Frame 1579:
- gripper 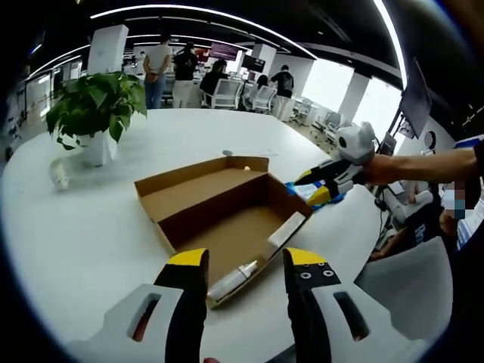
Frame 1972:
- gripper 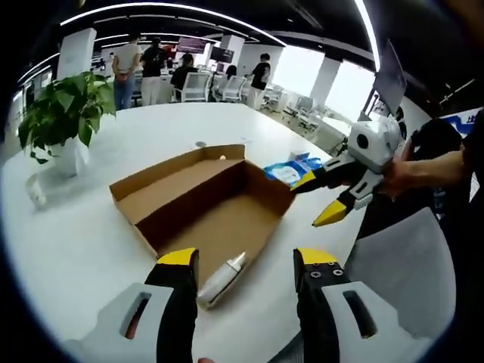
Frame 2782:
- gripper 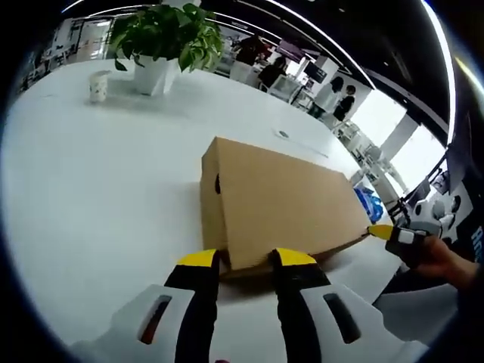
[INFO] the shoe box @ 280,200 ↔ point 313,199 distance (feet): 0.2
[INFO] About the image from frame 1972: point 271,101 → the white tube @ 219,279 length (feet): 16.3
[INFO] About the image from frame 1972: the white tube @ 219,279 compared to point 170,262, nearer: point 170,262
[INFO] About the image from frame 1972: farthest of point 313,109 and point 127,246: point 313,109
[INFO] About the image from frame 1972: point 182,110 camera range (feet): 2.7
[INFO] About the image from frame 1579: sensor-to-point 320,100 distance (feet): 14.8
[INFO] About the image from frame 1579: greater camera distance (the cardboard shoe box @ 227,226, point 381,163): cardboard shoe box @ 227,226
